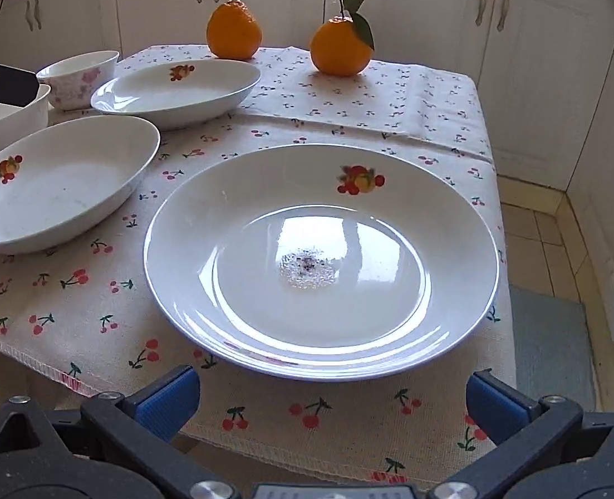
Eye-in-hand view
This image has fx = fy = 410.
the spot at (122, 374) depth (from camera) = 17.3 cm
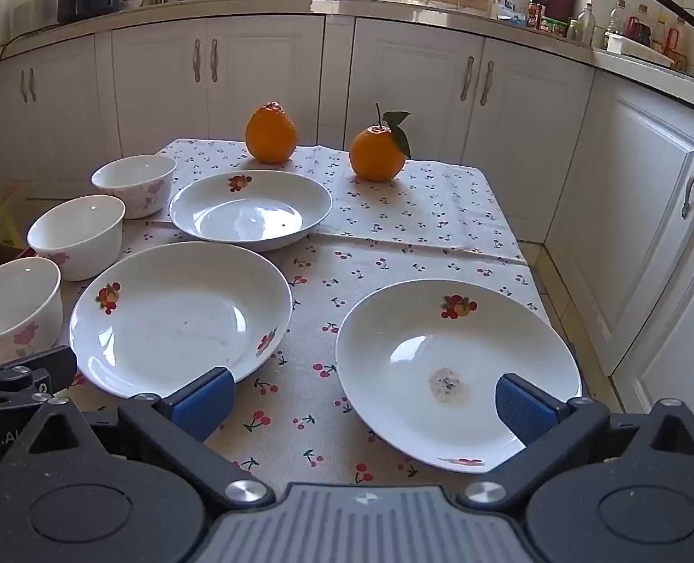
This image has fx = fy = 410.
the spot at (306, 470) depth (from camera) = 22.9 cm
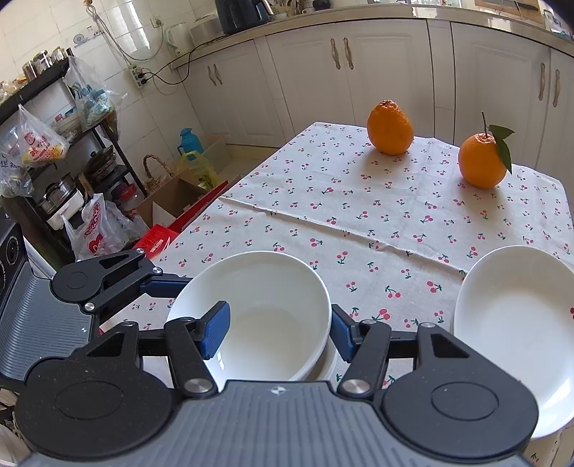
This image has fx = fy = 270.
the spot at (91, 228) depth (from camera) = 101.8 cm
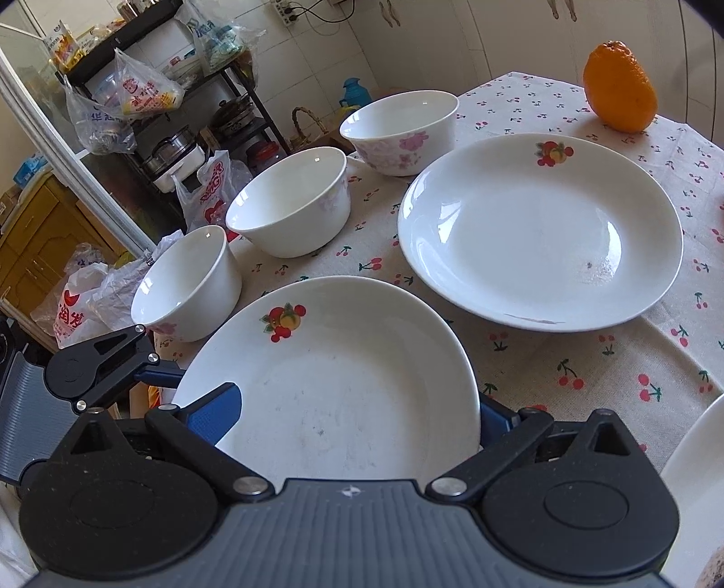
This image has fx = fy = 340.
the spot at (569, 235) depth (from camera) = 18.4 cm
